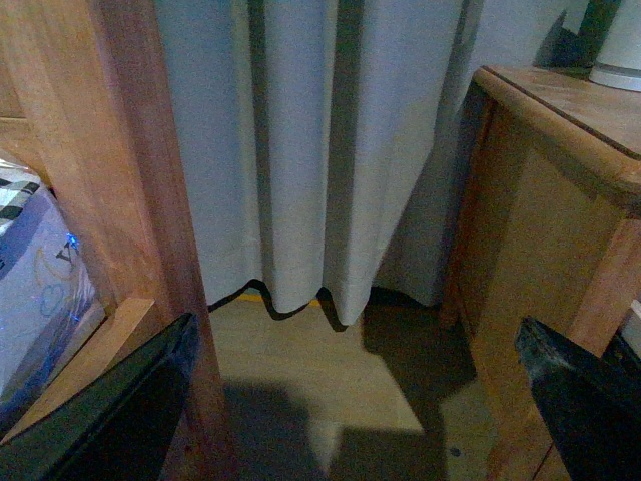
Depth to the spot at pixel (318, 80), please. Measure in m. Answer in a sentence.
Measured from the camera, the spot at pixel (318, 80) is 0.608 meters away.
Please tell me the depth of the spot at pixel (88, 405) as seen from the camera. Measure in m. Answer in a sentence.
From where the picture was taken, the spot at pixel (88, 405) is about 0.069 meters away.
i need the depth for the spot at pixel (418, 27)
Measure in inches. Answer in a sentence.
Looking through the camera, the spot at pixel (418, 27) is about 23.0 inches away.
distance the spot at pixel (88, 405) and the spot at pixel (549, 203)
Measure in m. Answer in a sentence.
In the real scene, the spot at pixel (88, 405) and the spot at pixel (549, 203) are separated by 0.449 meters, point to point.
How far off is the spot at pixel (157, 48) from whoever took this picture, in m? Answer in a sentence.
Seen from the camera, the spot at pixel (157, 48) lies at a depth of 0.289 meters.
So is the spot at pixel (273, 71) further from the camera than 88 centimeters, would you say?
No.
